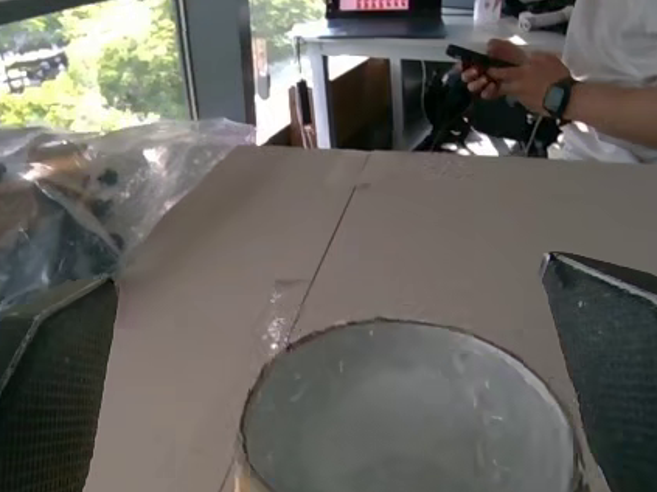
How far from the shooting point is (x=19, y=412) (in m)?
0.062

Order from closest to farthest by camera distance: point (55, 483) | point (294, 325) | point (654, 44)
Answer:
1. point (55, 483)
2. point (294, 325)
3. point (654, 44)

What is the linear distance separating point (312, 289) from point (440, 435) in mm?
330

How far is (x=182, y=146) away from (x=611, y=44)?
0.739 m

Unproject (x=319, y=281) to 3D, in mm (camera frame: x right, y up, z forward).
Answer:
(-7, -26, 439)

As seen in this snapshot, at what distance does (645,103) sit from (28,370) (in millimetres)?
1007

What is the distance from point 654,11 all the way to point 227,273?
79.0cm

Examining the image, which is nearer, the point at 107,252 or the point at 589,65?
the point at 107,252

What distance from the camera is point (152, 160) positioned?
576 millimetres

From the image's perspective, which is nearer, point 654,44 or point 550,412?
point 550,412

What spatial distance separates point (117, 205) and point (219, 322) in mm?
176

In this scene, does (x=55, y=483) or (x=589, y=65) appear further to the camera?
(x=589, y=65)

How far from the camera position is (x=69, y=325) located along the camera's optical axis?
76 millimetres

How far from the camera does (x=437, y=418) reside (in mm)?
105

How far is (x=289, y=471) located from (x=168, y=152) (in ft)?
1.742

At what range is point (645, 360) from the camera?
77 mm

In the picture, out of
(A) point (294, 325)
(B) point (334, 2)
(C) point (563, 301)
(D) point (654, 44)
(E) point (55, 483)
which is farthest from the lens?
(B) point (334, 2)

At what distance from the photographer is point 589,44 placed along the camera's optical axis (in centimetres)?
104.7

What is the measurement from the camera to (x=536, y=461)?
9.8cm

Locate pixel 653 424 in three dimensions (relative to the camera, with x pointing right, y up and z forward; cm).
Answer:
(3.9, -2.2, 7.6)

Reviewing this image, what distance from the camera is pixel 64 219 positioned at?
412 mm

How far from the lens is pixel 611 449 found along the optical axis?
85 mm

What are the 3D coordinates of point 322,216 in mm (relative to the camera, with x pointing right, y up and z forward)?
(-6, 25, 526)
